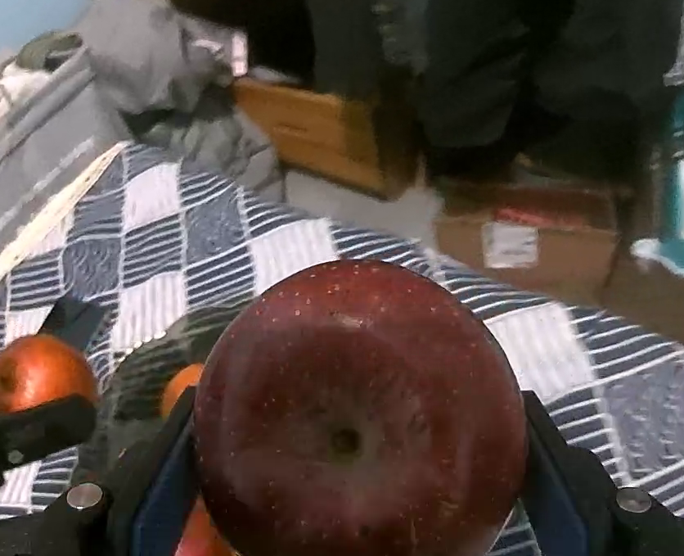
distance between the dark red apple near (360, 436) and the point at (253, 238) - 38.1 cm
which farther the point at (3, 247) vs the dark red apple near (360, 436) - the point at (3, 247)
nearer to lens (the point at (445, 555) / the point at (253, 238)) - the point at (445, 555)
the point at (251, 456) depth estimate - 8.4 cm
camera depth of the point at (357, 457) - 8.1 cm
